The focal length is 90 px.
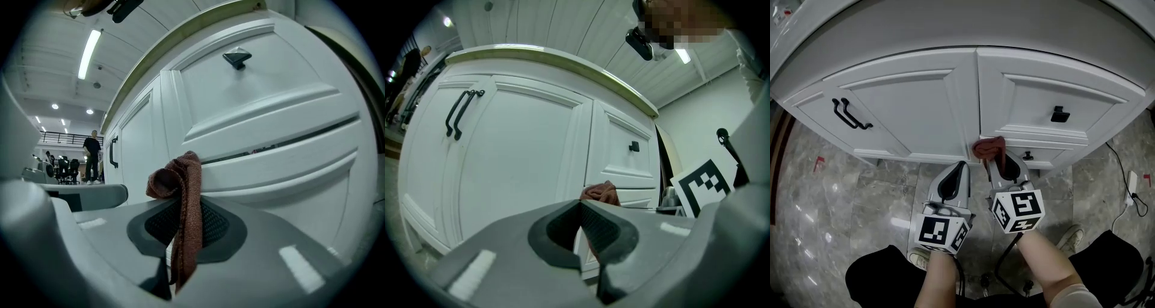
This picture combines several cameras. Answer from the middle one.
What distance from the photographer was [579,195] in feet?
0.55

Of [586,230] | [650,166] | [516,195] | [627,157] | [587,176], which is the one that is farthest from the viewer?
[650,166]

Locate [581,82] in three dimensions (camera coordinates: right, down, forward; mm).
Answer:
(10, -222, 234)

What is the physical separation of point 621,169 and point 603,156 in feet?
0.23

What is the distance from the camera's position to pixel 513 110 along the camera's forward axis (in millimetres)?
156

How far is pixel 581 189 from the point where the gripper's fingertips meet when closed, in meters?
0.06

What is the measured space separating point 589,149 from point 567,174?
0.227 ft

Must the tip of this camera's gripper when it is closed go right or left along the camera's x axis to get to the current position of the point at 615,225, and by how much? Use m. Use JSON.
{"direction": "right", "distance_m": 0.020}

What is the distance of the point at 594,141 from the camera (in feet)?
0.66

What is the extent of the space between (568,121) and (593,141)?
0.07 meters

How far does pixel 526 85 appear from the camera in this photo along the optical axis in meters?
0.17

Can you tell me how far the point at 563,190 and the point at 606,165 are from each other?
0.11 metres

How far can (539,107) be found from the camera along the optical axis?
0.587ft

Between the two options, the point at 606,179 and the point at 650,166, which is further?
the point at 650,166

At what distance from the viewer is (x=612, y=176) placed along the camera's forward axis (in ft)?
0.66

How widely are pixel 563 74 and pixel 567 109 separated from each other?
0.428 feet

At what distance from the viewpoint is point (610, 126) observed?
234mm

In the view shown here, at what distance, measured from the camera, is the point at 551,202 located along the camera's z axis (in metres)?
0.15

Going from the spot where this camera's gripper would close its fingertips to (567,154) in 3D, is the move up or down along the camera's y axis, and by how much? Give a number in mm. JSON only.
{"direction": "up", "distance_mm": 54}

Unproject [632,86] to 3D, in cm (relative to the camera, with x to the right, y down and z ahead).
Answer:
(145.1, -181.4, 187.7)

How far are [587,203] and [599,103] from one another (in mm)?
245

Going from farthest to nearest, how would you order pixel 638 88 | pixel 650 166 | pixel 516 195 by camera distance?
pixel 638 88 > pixel 650 166 > pixel 516 195

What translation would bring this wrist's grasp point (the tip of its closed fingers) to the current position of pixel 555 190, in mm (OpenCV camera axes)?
(-51, 13, 48)

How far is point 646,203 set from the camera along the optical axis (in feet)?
0.78

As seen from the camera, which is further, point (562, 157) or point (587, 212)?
point (562, 157)

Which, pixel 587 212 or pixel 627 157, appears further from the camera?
pixel 627 157

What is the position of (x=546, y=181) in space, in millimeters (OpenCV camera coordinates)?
(-58, 49, 157)
